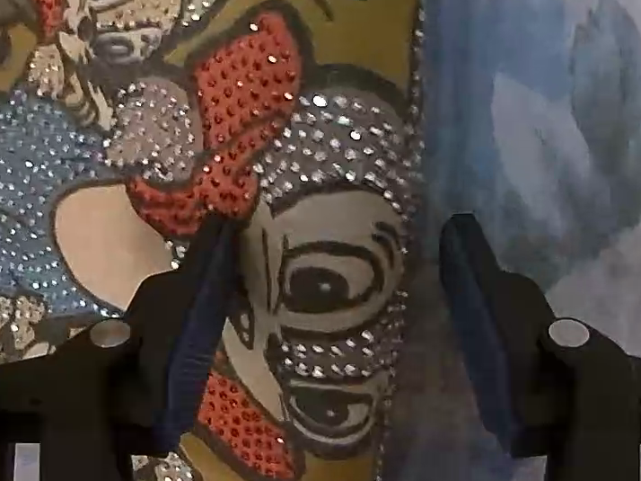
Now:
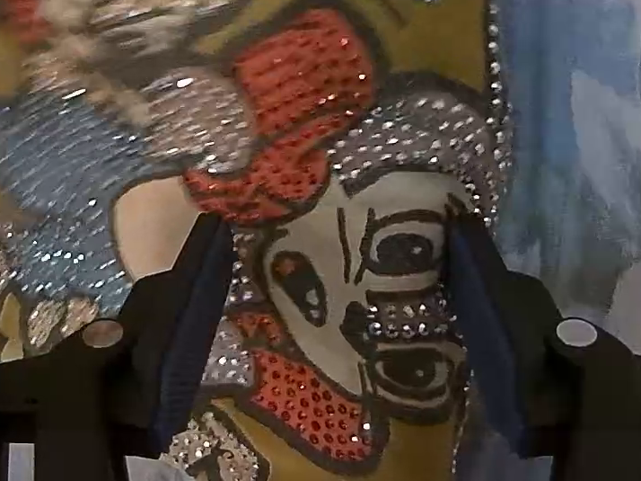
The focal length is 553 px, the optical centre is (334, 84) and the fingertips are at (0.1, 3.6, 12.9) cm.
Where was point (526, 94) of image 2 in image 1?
[448, 101]
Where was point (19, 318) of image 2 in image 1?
out of view
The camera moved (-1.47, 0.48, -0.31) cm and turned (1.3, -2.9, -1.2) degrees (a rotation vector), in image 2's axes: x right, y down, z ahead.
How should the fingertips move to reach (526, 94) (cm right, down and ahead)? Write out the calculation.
In image 1: (448, 101)
Lens distortion: too large to triangulate
Estimated depth ~ 13.6 cm
Right of the camera ~ 4.9 cm
Down from the camera ~ 0.3 cm
Offset = (right, down, depth) - fingertips = (4.9, 0.3, 13.6) - (0.1, 3.6, 12.9) = (4.8, -3.3, 0.7) cm
Between the fingers? no
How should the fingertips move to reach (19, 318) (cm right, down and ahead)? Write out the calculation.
In image 1: out of view, so can't triangulate
Estimated depth ~ 14.6 cm
Right of the camera ~ -10.2 cm
Down from the camera ~ 7.5 cm
Offset = (right, down, depth) - fingertips = (-10.2, 7.5, 14.6) - (0.1, 3.6, 12.9) = (-10.3, 3.9, 1.7) cm
Between the fingers? no
